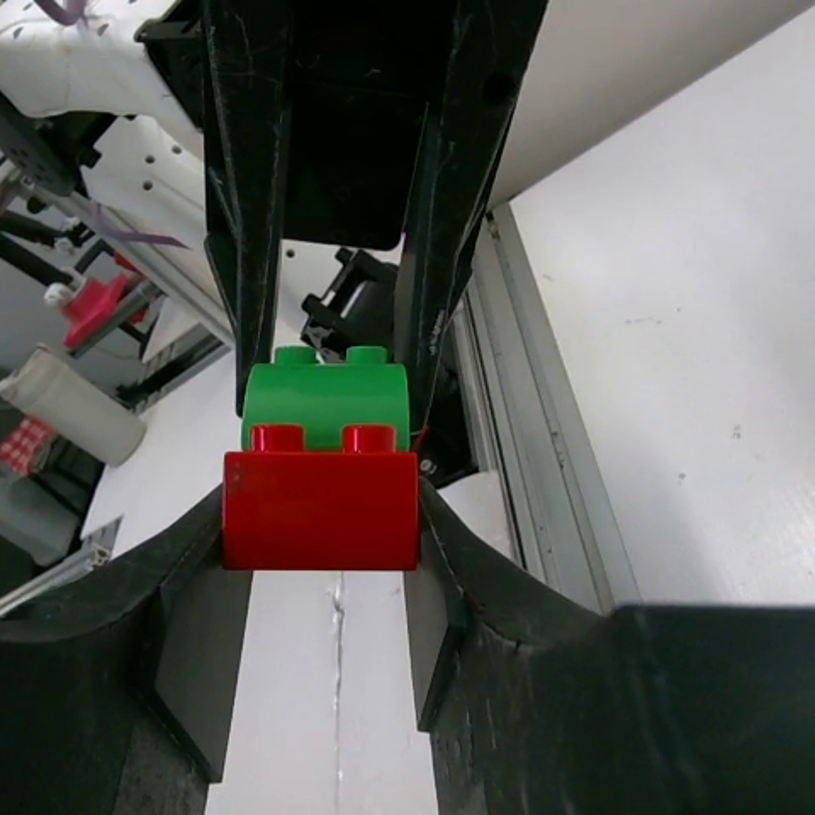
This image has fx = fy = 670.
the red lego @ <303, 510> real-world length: 0.032 m
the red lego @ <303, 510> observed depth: 0.112 m
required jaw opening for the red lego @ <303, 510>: 0.020 m
